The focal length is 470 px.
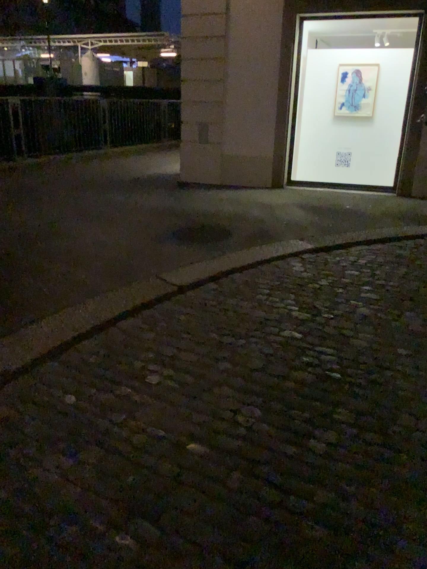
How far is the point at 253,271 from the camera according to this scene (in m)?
3.78

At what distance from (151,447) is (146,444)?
3 centimetres

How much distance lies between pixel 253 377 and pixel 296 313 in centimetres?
81

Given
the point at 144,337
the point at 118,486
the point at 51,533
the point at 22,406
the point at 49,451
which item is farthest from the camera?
the point at 144,337

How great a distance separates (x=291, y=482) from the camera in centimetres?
171

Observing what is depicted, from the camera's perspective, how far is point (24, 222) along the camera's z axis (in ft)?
15.5

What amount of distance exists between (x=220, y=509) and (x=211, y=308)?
1.66 meters

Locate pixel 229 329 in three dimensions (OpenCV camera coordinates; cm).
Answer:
(10, 31, 288)

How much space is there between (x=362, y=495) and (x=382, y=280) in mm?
2172

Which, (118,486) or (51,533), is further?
(118,486)

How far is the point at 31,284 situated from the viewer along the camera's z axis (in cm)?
337

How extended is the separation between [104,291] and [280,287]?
128cm

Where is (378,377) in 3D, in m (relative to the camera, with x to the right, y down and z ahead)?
(0.82, 0.49, 2.33)

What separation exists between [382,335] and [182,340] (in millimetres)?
1165

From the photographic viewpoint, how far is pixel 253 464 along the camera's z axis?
5.91ft

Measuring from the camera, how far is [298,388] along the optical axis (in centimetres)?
228

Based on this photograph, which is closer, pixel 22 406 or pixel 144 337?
pixel 22 406

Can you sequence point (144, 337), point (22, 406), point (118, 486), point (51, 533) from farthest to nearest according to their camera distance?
point (144, 337) → point (22, 406) → point (118, 486) → point (51, 533)

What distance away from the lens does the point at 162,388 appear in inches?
90.8

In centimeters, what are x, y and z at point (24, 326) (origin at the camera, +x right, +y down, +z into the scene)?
(-113, 29, 283)

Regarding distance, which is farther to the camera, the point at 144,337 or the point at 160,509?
the point at 144,337

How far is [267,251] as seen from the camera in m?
4.20

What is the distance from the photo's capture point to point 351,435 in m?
1.94
